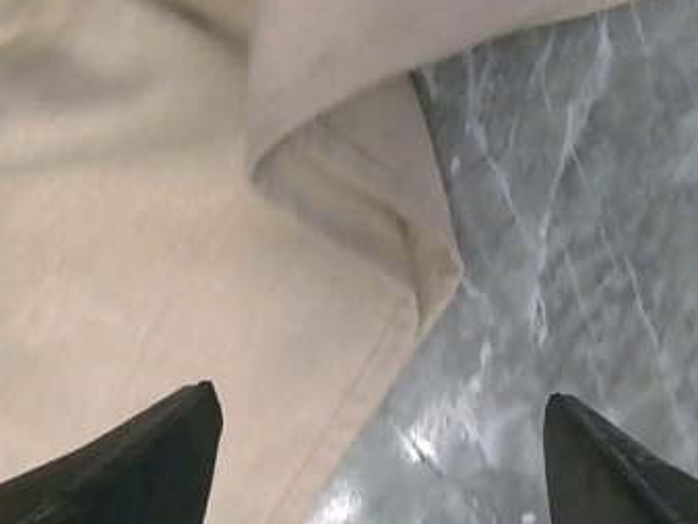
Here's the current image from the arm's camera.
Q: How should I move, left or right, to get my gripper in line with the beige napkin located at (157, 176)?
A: left
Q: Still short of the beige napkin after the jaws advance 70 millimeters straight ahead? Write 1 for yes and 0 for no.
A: 1
